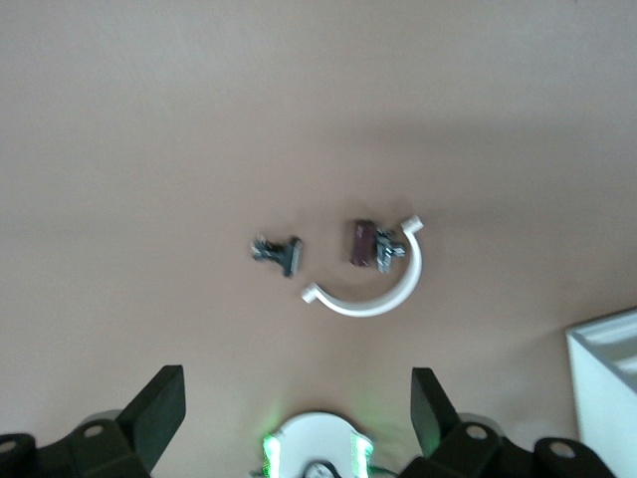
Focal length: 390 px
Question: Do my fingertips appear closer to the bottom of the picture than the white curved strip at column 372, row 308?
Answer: Yes.

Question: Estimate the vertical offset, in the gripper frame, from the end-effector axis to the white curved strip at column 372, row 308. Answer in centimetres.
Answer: Down: 6.9 centimetres.

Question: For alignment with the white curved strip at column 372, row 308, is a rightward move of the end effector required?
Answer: Yes.

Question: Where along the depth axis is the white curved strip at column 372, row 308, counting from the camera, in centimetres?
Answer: 56.9 centimetres.

